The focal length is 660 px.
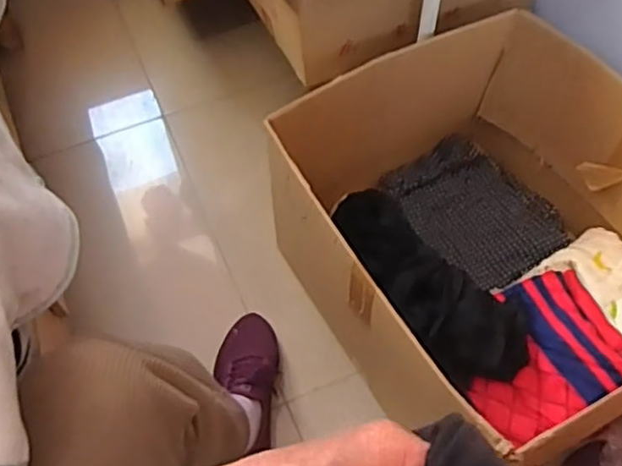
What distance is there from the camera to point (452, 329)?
0.80 metres

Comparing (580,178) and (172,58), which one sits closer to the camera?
(580,178)

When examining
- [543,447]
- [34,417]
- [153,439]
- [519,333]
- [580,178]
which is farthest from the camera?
[580,178]

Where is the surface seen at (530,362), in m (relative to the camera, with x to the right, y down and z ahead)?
(0.272, 0.161, 0.825)

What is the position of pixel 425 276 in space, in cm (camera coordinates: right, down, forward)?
(14.5, 5.6, 84.0)

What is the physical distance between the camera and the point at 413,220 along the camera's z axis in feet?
3.35

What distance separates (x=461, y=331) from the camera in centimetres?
79.9

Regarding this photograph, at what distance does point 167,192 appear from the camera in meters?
2.77

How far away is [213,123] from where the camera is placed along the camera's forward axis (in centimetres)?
138.7

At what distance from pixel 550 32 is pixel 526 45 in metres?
0.04

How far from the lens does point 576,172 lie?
926 millimetres

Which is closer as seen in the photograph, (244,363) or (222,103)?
(244,363)

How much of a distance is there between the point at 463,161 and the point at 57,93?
75.9cm

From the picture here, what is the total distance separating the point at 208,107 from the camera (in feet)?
4.47

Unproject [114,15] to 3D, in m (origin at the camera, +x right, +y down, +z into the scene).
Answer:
(-0.387, -0.429, 1.281)

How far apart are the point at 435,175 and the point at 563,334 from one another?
33.5 cm

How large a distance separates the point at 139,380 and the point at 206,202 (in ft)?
3.40

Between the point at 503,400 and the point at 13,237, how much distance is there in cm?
61.2

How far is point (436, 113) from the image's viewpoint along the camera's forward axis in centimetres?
100.8

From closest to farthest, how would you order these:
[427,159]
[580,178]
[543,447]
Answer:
[543,447] < [580,178] < [427,159]

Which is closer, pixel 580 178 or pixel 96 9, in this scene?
pixel 580 178

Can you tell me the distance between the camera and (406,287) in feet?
2.71

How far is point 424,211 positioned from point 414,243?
17.3cm
